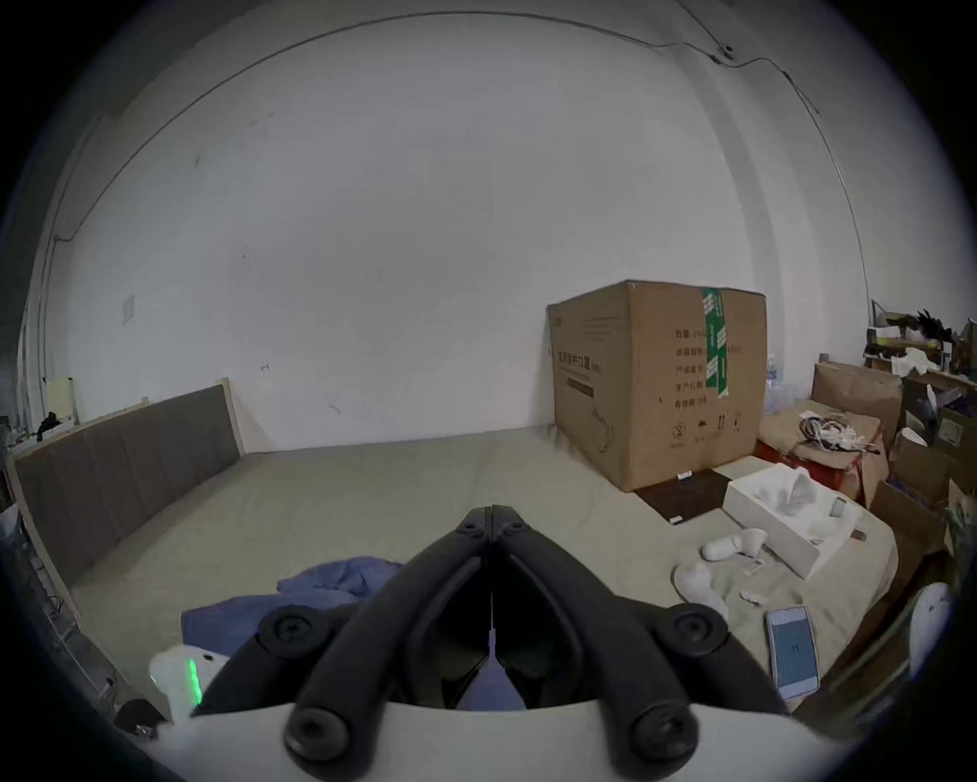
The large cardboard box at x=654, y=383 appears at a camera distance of 0.581 m.
